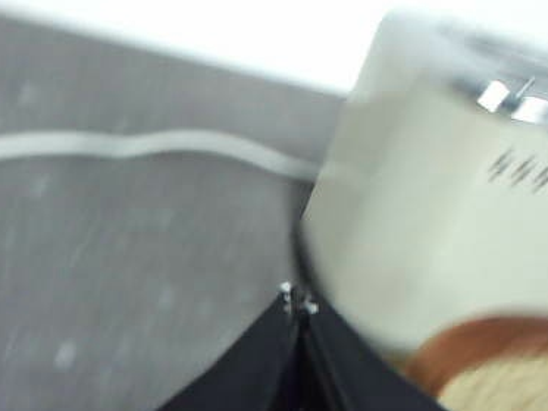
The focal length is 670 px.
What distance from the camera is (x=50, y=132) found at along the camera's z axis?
530mm

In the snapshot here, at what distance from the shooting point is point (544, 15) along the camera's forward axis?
2.823 feet

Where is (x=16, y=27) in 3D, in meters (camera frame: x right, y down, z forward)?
(-0.263, -0.184, 0.690)

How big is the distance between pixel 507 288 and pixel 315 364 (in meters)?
0.31

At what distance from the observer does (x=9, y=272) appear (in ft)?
1.25

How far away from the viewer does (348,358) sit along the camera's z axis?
10.0 centimetres

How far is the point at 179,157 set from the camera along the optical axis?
1.838 ft

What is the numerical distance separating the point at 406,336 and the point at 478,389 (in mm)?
181

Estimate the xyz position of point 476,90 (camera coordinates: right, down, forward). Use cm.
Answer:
(10.2, -5.8, 33.2)

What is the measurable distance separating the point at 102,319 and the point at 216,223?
137 millimetres

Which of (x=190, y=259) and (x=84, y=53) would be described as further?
(x=84, y=53)

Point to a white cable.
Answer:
(38, 146)

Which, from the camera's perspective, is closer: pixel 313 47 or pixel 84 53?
pixel 84 53

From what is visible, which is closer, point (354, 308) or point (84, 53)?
point (354, 308)

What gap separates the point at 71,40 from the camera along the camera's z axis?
70.9cm

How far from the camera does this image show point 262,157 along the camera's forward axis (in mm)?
608

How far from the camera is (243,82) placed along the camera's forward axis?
76.4 cm

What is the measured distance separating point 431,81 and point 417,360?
0.17 meters
